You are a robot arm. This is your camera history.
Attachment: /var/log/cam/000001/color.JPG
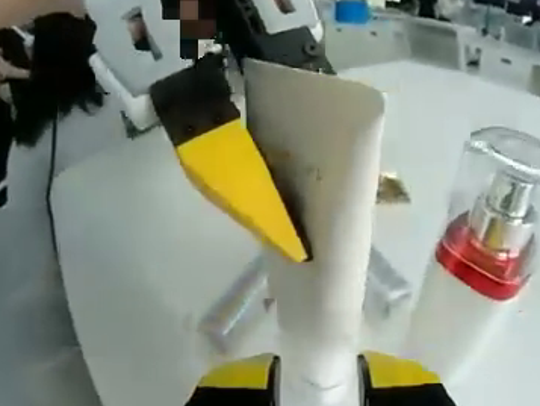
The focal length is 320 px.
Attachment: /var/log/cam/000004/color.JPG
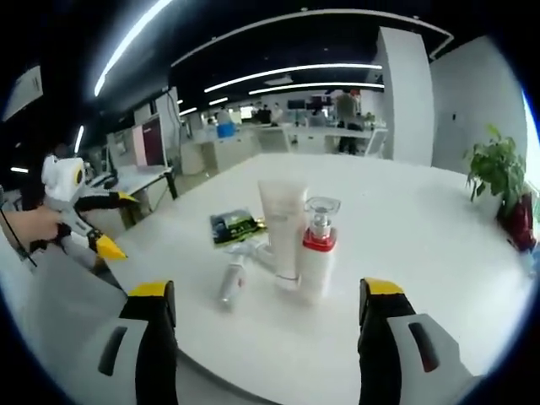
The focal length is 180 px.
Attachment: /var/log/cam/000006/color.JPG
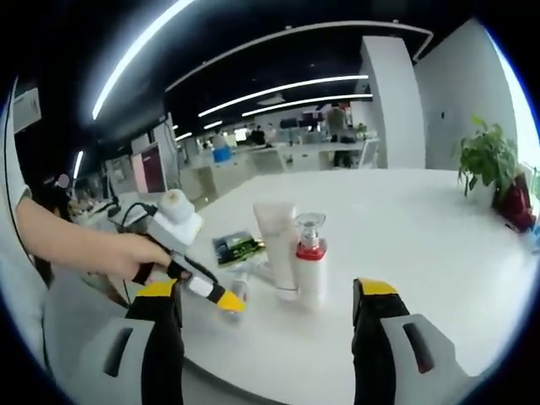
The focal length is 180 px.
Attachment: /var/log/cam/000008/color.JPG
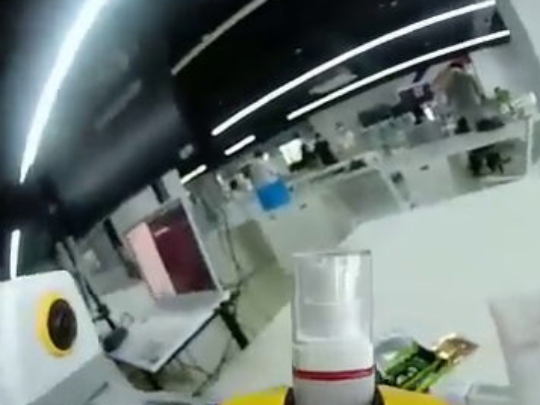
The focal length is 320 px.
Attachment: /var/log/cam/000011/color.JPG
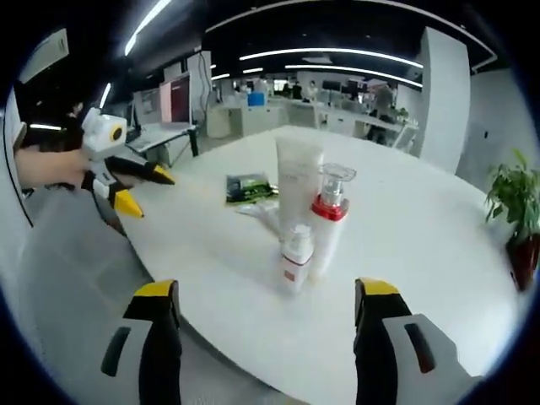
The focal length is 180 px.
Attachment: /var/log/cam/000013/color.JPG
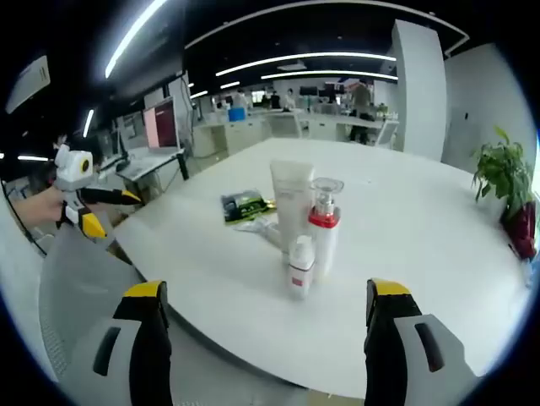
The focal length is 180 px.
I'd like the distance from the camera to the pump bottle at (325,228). 211 mm
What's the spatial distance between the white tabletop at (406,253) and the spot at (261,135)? 2639 mm
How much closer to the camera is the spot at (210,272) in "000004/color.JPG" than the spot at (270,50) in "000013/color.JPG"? 2784 mm
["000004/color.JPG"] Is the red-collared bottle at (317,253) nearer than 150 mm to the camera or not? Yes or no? no
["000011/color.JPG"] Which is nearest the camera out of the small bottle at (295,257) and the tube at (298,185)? the small bottle
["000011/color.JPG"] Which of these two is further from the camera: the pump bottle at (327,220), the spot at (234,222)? the spot at (234,222)
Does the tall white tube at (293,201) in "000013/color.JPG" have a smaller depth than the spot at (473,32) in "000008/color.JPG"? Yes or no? yes
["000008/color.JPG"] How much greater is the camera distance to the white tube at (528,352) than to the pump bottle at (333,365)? 70 mm
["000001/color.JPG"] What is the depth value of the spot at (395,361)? 91 mm
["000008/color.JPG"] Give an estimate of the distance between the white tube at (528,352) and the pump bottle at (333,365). 193 mm
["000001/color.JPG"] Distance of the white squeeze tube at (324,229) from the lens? 92 mm
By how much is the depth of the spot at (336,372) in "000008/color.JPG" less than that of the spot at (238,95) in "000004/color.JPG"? 4407 mm
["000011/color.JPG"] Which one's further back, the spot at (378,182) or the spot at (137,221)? the spot at (378,182)
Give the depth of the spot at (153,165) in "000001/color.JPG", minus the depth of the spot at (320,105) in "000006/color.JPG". -3504 mm
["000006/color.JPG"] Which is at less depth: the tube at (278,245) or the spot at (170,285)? the spot at (170,285)
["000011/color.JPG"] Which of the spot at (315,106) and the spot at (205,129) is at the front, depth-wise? the spot at (315,106)
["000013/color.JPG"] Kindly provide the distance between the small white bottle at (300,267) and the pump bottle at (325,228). 56 mm
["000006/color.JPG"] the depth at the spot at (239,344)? 214 mm
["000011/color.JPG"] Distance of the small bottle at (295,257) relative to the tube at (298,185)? 83 mm
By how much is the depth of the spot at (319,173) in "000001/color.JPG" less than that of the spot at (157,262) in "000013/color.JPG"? 248 mm
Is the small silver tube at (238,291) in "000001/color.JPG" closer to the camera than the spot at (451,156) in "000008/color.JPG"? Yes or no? yes
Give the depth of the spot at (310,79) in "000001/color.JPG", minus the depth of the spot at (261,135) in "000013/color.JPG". -2537 mm
